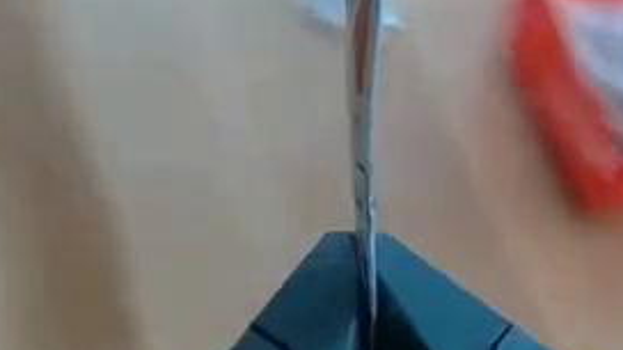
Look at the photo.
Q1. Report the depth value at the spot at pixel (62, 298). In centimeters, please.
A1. Its depth is about 24.5 centimeters.

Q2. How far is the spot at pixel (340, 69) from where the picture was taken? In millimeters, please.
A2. About 304 millimeters.

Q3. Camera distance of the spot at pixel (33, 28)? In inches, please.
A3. 11.5 inches, roughly.

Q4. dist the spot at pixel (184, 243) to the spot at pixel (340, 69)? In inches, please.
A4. Approximately 3.8 inches.

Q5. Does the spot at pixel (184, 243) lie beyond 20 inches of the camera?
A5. no

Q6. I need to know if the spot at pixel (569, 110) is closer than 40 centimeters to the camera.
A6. yes

